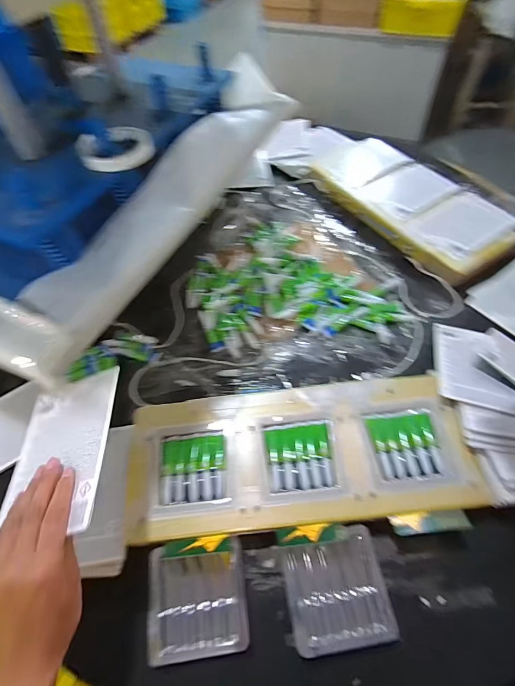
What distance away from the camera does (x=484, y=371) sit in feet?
1.57

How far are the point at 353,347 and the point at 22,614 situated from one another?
0.48 metres

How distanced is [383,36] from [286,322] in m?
2.22

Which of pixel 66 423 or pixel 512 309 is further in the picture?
pixel 512 309

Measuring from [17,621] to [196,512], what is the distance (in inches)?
7.43

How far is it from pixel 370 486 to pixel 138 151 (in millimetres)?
535

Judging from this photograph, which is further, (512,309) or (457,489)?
(512,309)

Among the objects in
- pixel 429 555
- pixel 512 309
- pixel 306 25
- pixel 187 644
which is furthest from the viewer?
pixel 306 25

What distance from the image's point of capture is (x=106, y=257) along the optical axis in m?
0.48

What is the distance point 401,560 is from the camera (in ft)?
1.33

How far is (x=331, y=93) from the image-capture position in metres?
2.21

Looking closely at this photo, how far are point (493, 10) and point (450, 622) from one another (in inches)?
111.88

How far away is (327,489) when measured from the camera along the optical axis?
1.393 feet

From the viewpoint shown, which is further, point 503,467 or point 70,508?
point 503,467

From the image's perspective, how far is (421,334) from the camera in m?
0.56

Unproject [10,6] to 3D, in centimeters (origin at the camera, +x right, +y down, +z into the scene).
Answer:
(-19.5, -26.7, 27.6)

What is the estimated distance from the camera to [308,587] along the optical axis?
389 mm

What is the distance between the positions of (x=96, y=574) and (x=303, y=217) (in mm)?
690

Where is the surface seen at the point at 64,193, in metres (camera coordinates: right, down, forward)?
(-0.249, -0.194, 0.453)

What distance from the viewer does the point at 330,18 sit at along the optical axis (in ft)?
6.37

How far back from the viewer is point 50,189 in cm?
44.5

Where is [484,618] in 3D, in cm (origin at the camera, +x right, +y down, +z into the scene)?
(24.5, 29.7, 38.2)

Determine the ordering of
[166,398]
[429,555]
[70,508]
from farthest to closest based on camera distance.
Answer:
[166,398] > [429,555] > [70,508]
